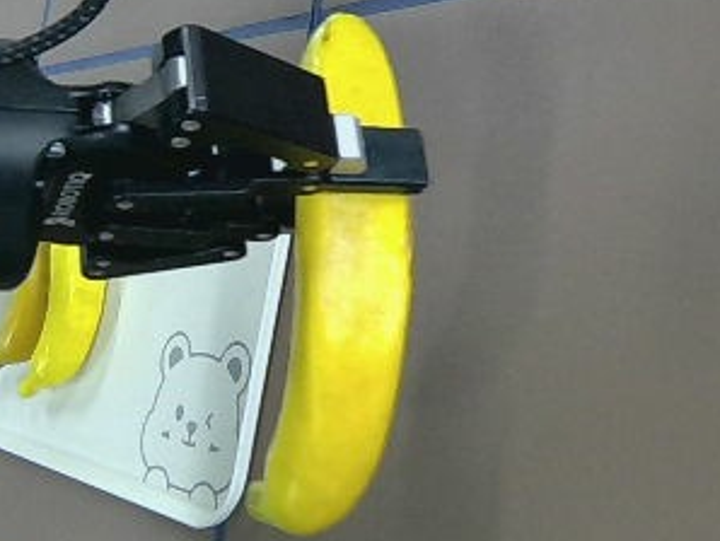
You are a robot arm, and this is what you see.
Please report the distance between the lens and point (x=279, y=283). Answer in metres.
0.652 m.

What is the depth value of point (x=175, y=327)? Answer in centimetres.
73.4 cm.

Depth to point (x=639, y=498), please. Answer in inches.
17.8 in.

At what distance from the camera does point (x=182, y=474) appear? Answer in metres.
0.695 m.

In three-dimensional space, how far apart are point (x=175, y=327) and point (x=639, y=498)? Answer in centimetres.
37.0 cm.

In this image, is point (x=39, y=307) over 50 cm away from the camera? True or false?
True.

